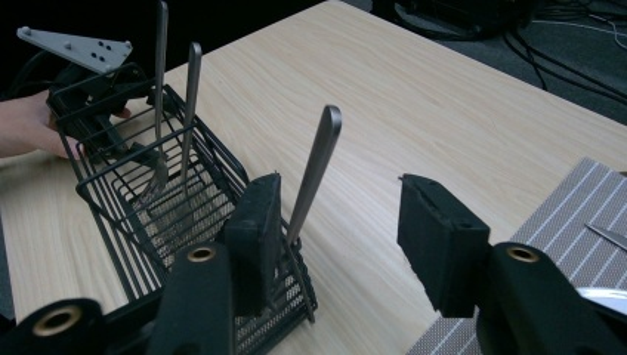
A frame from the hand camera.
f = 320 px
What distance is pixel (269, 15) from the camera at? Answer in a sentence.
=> Its depth is about 109.0 cm.
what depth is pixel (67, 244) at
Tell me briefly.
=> 32.6 cm or so.
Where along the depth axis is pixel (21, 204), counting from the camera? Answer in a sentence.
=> I'd say 36.5 cm.
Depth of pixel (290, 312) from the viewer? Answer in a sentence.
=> Its depth is about 23.8 cm.
